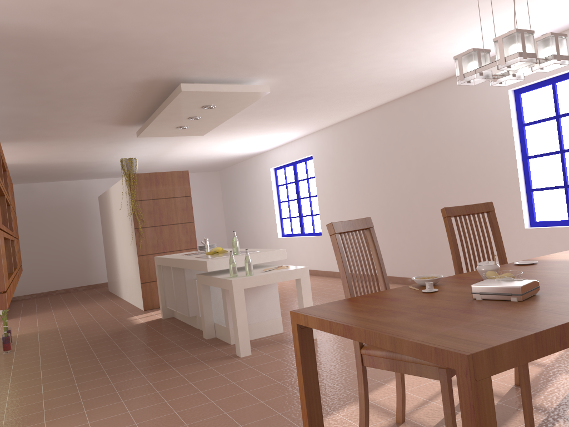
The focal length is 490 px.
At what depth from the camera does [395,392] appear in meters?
2.93

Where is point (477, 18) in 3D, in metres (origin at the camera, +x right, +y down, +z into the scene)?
(1.53, -1.55, 3.91)

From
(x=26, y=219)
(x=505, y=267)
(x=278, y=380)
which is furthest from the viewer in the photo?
(x=26, y=219)

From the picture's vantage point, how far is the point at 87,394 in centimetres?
358

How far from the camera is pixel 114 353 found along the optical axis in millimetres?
4748

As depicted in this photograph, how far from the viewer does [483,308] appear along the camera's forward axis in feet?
5.27

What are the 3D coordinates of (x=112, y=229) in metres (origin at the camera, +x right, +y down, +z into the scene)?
(-3.16, 0.29, 9.07)

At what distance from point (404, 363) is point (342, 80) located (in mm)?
3820

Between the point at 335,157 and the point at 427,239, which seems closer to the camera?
the point at 427,239

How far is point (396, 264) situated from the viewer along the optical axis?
6.91 meters

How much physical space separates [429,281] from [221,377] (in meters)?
2.04

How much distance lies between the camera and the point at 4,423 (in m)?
3.18

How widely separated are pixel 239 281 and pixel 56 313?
5109mm

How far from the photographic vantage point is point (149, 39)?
140 inches

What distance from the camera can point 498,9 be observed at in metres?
3.78

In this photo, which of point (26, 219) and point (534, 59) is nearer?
point (534, 59)

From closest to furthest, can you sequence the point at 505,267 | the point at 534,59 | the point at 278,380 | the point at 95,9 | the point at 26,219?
1. the point at 534,59
2. the point at 505,267
3. the point at 95,9
4. the point at 278,380
5. the point at 26,219

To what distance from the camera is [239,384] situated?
11.2ft

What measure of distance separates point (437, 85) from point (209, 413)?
464 cm

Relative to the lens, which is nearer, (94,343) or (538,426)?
(538,426)

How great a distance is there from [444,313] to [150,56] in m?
3.20

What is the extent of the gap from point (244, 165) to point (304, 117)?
4.38m

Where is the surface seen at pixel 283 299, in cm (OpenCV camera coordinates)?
(-2, 117, 673)
